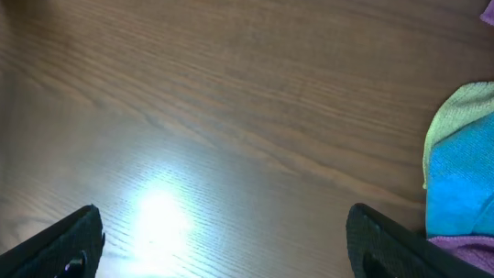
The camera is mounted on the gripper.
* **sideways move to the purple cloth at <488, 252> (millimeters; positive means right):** +252
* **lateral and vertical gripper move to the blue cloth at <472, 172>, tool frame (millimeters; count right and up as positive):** [+229, -84]
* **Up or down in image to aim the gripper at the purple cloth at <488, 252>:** down
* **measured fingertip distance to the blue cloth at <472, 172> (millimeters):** 289
